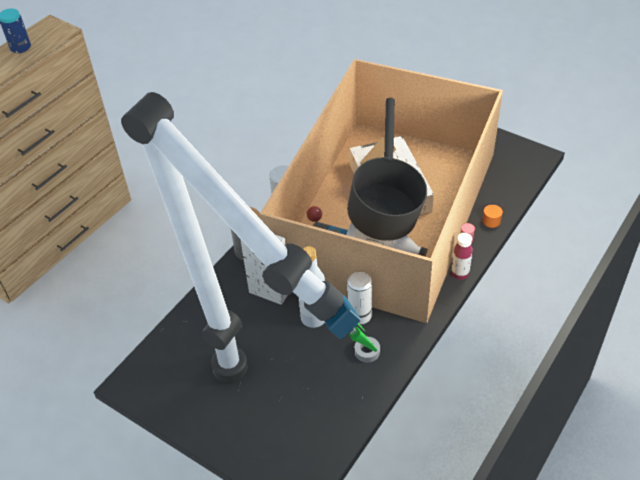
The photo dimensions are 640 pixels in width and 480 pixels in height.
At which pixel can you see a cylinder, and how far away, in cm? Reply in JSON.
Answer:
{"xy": [492, 216], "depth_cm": 211.9}

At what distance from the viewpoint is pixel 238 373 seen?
72.92 inches

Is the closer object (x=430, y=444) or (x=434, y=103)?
(x=434, y=103)

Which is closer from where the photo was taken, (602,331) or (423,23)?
(602,331)

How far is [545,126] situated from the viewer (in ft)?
12.355

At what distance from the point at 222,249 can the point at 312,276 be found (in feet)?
6.444

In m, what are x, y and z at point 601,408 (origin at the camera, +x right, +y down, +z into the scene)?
(0.932, 0.558, 2.831)

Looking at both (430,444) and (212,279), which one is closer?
(212,279)

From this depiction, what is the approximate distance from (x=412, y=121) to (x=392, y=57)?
6.209 ft

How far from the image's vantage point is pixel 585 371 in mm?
2602

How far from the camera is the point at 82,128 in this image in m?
3.130

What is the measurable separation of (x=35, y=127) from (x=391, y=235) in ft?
5.170

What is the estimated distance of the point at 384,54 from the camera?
4158 mm

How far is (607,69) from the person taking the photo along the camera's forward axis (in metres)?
4.014

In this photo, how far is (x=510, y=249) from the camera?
330.3 centimetres

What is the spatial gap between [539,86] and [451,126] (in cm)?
182.9

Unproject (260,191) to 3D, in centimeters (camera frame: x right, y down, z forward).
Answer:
(-24.8, -20.2, 356.7)

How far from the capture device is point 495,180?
88.66 inches
